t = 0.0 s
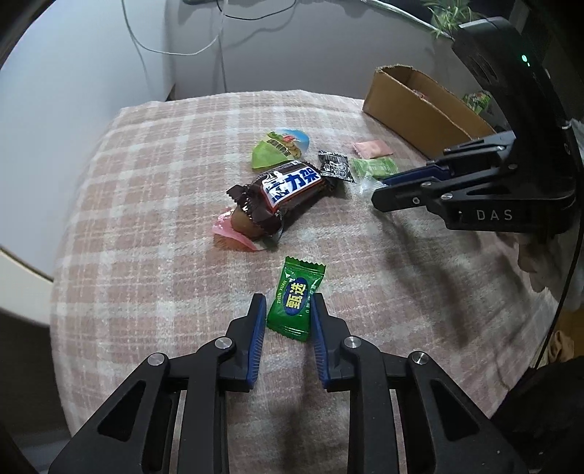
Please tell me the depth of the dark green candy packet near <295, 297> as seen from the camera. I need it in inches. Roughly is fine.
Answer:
5 inches.
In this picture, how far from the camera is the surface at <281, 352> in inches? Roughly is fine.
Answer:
4 inches.
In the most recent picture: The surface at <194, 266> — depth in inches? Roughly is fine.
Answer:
5 inches.
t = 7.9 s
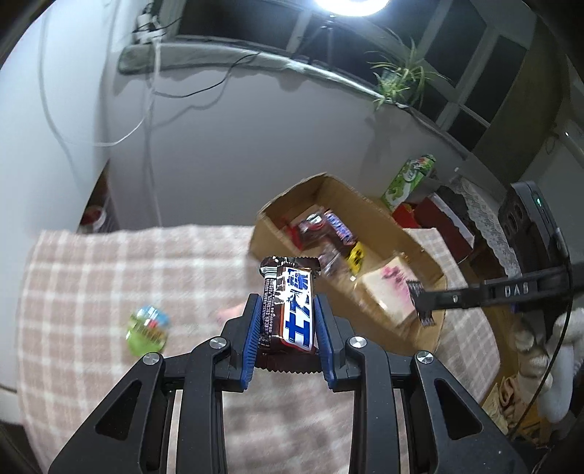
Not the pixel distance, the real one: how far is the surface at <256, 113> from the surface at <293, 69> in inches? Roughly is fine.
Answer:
6 inches.
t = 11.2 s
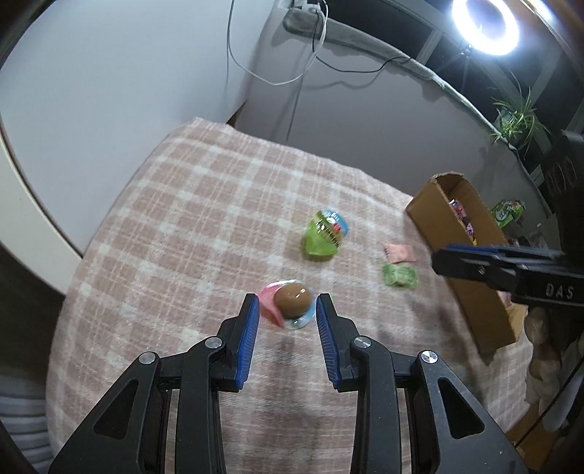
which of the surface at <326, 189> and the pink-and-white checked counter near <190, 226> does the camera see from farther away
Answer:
The surface at <326, 189>.
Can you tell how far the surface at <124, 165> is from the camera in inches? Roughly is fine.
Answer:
7 inches.
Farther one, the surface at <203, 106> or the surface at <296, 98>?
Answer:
The surface at <296, 98>.
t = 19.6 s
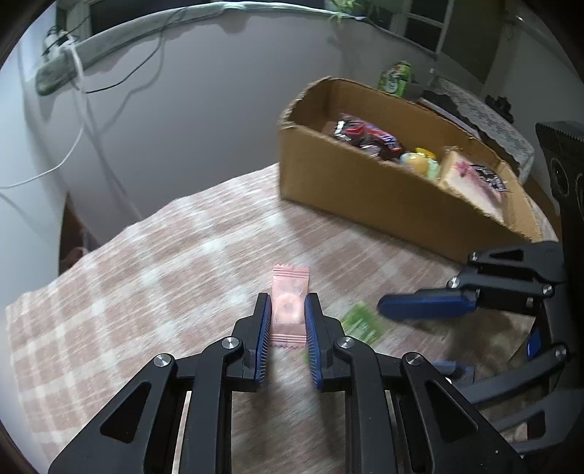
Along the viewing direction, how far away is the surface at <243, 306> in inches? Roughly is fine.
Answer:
5 inches.
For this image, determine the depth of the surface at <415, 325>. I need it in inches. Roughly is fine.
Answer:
5 inches.
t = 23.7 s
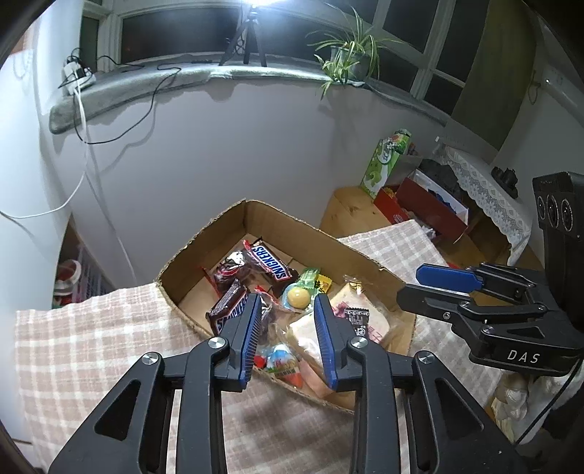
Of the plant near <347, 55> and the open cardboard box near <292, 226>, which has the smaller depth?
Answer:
The open cardboard box.
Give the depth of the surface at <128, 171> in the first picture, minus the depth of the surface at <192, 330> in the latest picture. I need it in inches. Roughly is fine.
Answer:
-3 inches.
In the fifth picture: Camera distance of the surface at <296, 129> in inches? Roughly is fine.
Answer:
24 inches.
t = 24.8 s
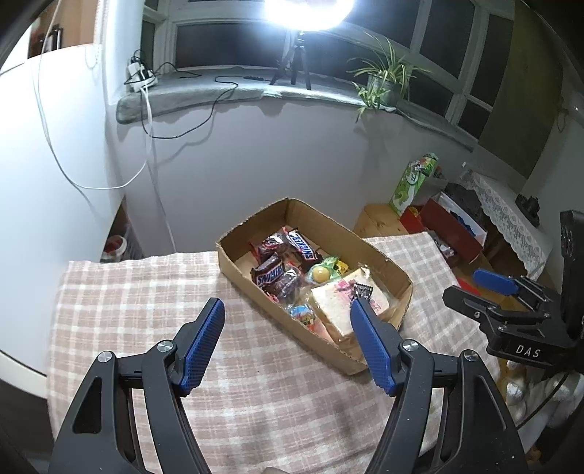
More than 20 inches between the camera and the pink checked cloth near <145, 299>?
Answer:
No.
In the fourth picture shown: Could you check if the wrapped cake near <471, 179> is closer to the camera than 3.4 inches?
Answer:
No.
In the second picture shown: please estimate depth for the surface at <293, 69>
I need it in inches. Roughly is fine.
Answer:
18 inches.
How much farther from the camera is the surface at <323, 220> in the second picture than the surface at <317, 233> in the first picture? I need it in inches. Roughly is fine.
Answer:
6 inches.
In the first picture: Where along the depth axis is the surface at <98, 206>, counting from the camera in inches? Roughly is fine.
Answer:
5 inches.
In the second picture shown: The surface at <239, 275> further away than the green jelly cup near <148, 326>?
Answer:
Yes.
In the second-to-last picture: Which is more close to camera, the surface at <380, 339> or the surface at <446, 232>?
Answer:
The surface at <380, 339>.
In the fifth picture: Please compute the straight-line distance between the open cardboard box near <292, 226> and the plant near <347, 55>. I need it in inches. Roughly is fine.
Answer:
21 inches.
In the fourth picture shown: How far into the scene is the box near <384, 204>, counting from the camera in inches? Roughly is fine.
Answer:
5 inches.
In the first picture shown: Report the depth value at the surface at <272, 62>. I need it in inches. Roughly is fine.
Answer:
19 inches.
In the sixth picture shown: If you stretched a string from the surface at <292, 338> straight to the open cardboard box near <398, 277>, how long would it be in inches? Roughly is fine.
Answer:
7 inches.
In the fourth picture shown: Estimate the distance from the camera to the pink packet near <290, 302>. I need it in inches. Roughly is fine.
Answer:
5 inches.
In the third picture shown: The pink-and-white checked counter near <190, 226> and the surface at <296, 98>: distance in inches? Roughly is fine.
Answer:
22 inches.
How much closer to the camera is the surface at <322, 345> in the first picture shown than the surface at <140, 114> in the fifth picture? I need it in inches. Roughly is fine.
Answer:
12 inches.
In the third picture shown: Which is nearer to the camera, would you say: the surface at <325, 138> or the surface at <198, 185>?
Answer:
The surface at <198, 185>.
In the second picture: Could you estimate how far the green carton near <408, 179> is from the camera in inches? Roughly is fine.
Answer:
34 inches.
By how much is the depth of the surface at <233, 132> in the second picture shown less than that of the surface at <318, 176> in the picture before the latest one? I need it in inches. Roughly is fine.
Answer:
10 inches.
